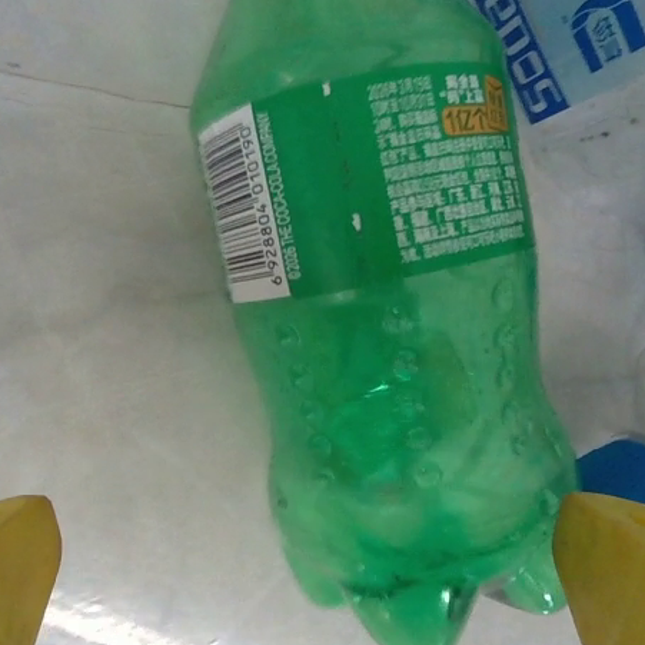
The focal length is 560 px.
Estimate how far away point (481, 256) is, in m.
0.088
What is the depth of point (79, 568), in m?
0.135
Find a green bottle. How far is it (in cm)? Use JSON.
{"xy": [394, 328], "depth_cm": 9.0}
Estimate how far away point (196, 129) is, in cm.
10.4
